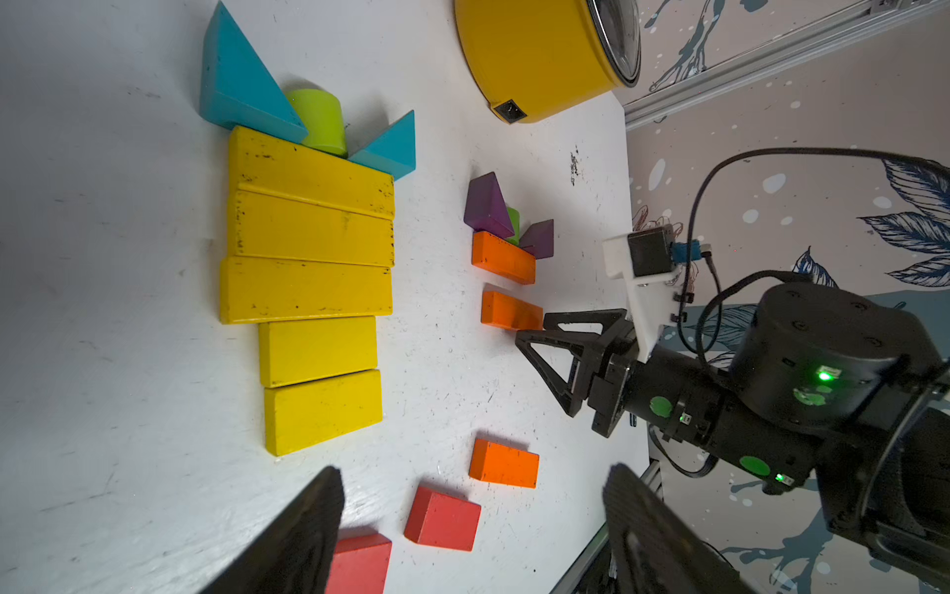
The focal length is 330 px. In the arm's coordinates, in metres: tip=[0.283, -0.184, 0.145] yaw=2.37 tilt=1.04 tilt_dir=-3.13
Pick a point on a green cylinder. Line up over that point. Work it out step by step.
Green cylinder: pixel (320, 121)
Where the gripper would land: (296, 427)
Error right in the image ≈ -0.004 m
Error up in the image ≈ 0.156 m
Image right, in the arm's axes = (cos(yaw), sin(yaw)) = (cos(2.37), sin(2.37)) = (-0.717, 0.697)
Image up, in the arm's axes = (-sin(yaw), cos(yaw)) = (-0.697, -0.717)
Move = error right × image right + error up × image up = -0.004 × (-0.717, 0.697) + 0.156 × (-0.697, -0.717) = (-0.106, -0.115) m
Goal = tip + move = (0.283, -0.184) + (-0.106, -0.115) = (0.177, -0.299) m
Distance to move = √((-0.106)² + (-0.115)²) = 0.156 m
Lined up already (within 0.02 m)? 0.156 ≥ 0.02, so no
